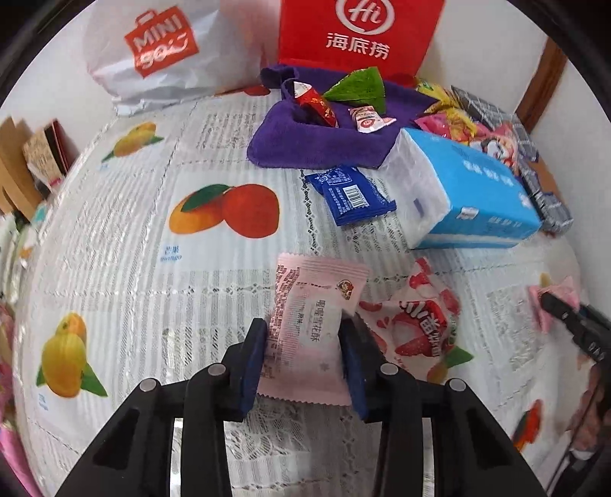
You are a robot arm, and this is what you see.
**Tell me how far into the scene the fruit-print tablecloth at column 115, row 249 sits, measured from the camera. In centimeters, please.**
13.6

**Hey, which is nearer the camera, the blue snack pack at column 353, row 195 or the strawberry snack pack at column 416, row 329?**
strawberry snack pack

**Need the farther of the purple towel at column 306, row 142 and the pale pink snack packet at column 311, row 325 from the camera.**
purple towel

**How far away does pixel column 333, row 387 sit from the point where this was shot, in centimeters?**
10.6

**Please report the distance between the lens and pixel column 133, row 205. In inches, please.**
6.1

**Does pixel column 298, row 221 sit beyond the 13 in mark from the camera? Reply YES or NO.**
NO

